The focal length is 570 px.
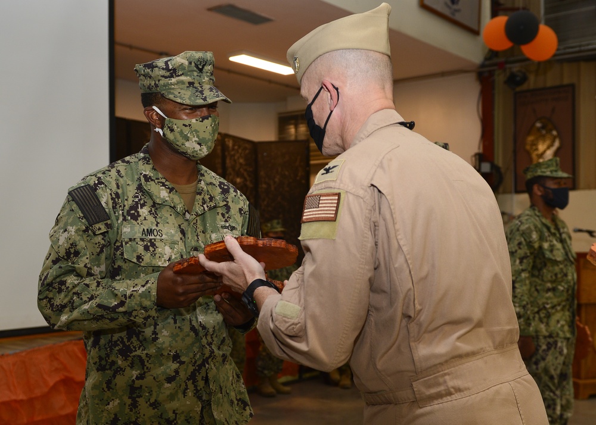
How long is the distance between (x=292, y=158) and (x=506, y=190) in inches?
104

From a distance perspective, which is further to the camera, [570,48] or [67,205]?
[570,48]

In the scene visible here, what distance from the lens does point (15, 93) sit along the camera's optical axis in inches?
105

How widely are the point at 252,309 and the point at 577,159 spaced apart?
606cm

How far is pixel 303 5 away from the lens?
187 inches

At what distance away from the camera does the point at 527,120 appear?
6824 mm

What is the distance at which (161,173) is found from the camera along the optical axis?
1985 mm

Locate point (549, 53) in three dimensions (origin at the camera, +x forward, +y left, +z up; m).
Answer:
(5.36, -2.36, 1.49)

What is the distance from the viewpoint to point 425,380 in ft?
4.08

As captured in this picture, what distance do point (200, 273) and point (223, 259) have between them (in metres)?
0.15

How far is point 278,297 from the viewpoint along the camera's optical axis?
4.29 ft

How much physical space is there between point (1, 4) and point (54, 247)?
1543 millimetres

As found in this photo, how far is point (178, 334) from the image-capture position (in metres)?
1.85

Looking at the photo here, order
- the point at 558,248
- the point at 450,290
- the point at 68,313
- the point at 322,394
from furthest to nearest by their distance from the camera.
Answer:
1. the point at 322,394
2. the point at 558,248
3. the point at 68,313
4. the point at 450,290

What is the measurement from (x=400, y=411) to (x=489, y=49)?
6.40 m

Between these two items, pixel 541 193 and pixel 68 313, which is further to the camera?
pixel 541 193

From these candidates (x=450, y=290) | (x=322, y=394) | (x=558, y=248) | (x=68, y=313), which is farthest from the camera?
(x=322, y=394)

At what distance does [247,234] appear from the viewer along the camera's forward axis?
2121mm

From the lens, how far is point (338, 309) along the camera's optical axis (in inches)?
47.4

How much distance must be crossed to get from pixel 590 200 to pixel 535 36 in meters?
2.15

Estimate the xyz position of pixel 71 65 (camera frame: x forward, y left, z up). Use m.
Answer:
(2.90, 1.15, 0.75)

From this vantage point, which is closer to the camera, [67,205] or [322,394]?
[67,205]

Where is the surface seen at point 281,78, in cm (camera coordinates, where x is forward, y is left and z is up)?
(730, 22, 172)
